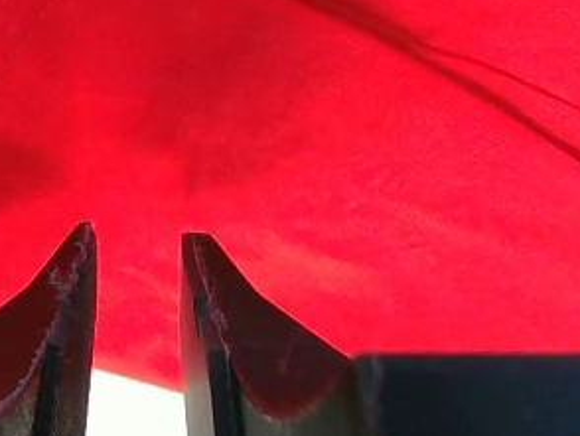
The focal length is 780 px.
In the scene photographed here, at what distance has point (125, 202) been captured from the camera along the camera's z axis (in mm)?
149

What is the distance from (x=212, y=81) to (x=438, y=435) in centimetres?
10.5

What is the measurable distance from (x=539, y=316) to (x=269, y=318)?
0.115 meters

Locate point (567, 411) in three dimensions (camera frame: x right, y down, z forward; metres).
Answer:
(0.012, 0.008, 0.036)

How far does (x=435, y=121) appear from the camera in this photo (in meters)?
0.145

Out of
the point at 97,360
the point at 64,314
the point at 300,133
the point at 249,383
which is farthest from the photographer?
the point at 97,360

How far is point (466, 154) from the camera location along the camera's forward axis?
0.152 m

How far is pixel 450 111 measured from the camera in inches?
5.66

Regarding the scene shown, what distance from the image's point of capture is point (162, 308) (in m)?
0.176

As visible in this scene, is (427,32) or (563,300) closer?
(427,32)

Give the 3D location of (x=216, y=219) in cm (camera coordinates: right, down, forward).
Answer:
(-1.5, 0.0, 15.7)

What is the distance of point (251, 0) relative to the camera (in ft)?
0.399

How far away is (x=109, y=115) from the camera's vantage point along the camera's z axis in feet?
0.437

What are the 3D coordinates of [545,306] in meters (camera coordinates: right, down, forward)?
(0.059, 0.020, 0.196)

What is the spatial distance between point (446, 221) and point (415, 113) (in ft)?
0.106

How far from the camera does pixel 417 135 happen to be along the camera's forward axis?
0.147 m

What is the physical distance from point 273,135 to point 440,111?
0.098 feet

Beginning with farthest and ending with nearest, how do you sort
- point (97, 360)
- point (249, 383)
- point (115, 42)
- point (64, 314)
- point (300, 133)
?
1. point (97, 360)
2. point (300, 133)
3. point (115, 42)
4. point (64, 314)
5. point (249, 383)

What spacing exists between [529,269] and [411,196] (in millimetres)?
40

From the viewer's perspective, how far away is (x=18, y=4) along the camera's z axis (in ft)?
0.374

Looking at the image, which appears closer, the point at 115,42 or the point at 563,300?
the point at 115,42

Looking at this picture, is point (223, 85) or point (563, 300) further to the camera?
point (563, 300)
